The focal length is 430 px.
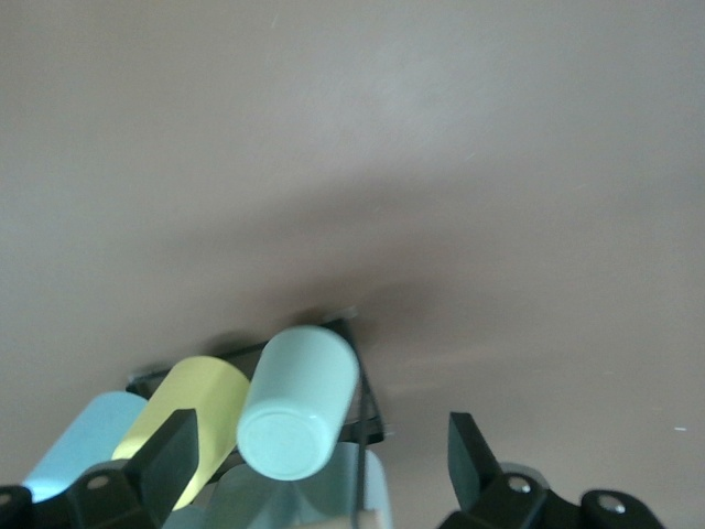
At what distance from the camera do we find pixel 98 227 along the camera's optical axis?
37.7 centimetres

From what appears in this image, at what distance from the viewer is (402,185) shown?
0.36 meters

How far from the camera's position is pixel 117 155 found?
36.0 cm

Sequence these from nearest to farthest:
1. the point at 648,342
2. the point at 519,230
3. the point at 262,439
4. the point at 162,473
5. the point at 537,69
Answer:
the point at 162,473 → the point at 262,439 → the point at 537,69 → the point at 519,230 → the point at 648,342

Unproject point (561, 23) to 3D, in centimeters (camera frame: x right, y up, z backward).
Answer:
(16.0, 18.8, -32.7)

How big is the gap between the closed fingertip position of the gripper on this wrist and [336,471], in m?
0.18

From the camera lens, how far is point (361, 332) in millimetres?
399

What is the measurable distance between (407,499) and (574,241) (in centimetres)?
31.2

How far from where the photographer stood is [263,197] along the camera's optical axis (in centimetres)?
36.8

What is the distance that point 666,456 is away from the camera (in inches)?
16.95

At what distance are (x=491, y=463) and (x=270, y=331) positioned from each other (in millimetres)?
308

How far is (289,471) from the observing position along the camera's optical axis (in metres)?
0.25

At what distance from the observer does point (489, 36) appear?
13.02 inches

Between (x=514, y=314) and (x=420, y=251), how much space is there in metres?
0.11

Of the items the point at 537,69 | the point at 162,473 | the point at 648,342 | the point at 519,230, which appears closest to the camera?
the point at 162,473

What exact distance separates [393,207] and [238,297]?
16.3cm

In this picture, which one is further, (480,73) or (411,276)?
(411,276)

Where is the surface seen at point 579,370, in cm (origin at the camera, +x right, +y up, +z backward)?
(21.6, -10.0, -40.6)

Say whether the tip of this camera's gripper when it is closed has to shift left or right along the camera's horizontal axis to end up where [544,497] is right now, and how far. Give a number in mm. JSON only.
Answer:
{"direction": "right", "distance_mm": 56}

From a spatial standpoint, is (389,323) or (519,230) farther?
(389,323)

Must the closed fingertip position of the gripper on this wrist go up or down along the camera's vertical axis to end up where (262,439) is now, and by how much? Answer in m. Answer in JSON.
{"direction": "down", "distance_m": 0.041}

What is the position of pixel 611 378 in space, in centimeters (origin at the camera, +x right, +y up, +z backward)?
(24.8, -10.8, -40.8)

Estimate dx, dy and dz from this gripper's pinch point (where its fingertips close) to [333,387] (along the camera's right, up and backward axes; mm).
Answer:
(-4, -19, -113)

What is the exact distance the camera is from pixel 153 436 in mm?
129

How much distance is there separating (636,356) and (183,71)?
0.48 meters

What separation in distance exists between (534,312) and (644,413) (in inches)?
6.36

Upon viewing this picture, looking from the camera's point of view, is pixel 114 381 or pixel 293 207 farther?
pixel 114 381
